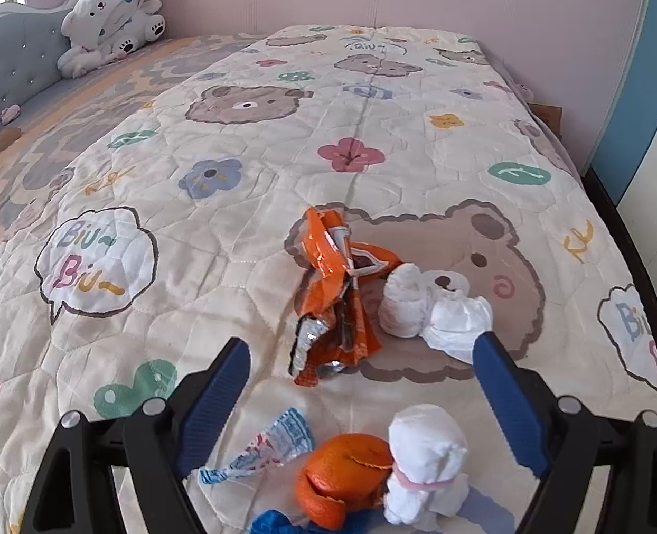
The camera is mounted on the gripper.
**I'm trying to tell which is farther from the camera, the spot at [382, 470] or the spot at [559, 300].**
The more distant is the spot at [559, 300].

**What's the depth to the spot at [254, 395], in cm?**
Looks like 19.7cm.

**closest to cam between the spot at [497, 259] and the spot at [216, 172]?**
The spot at [497, 259] is nearer the lens.

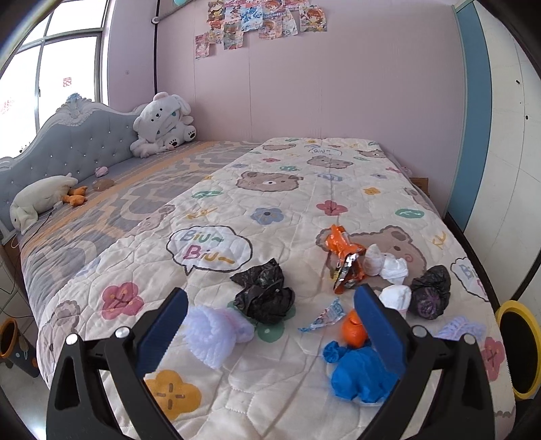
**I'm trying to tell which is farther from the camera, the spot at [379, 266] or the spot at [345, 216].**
The more distant is the spot at [345, 216].

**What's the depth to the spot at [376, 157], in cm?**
Looks like 106.9cm.

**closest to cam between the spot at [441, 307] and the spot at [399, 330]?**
The spot at [399, 330] is nearer the lens.

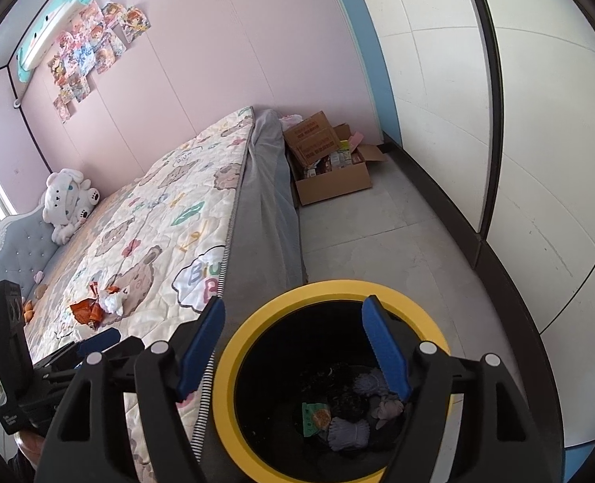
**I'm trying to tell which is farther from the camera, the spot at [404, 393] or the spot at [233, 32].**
The more distant is the spot at [233, 32].

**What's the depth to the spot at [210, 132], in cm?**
Looks like 137.1cm.

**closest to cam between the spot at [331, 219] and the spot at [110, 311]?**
The spot at [110, 311] is nearer the lens.

